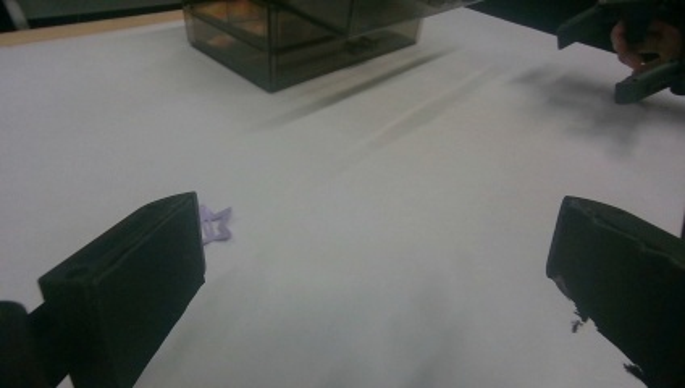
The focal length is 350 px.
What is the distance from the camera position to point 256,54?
0.291 m

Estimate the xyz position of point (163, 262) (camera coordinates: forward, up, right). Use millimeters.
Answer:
(70, -14, -36)

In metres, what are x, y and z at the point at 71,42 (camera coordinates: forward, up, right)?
(0.333, 0.145, -0.260)

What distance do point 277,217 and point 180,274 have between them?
0.407 feet

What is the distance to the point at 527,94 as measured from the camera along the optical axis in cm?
36.3

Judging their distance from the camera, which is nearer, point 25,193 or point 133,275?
point 133,275

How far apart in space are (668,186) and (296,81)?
12.27 inches

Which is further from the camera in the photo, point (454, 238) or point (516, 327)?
point (454, 238)

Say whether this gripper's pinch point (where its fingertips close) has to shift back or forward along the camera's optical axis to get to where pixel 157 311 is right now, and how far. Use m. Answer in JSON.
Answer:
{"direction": "back", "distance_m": 0.045}

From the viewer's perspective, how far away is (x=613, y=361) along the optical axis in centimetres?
15.9

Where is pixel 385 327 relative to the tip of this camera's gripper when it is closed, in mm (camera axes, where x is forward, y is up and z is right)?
(45, -53, 10)

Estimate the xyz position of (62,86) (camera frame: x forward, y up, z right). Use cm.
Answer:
(27.5, 8.5, -22.2)

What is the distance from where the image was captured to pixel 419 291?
0.571 feet

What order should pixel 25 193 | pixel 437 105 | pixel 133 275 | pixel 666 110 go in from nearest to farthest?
pixel 133 275 < pixel 25 193 < pixel 437 105 < pixel 666 110

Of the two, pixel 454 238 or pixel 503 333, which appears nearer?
pixel 503 333

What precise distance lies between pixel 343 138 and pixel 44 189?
0.612 ft

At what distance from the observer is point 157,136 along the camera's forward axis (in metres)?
0.242

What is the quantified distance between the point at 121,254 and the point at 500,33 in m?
0.579

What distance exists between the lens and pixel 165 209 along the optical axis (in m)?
0.074

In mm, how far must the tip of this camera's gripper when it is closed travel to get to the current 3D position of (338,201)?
102

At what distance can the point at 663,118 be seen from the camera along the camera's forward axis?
1.166 ft

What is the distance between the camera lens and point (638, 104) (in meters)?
0.376

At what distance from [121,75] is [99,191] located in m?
0.150

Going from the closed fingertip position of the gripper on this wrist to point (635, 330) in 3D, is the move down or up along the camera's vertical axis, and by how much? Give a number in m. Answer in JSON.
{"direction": "down", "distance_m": 0.018}

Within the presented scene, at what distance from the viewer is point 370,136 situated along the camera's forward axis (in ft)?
0.889

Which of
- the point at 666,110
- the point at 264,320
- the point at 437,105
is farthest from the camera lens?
the point at 666,110

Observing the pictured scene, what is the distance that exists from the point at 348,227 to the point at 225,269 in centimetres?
6.9
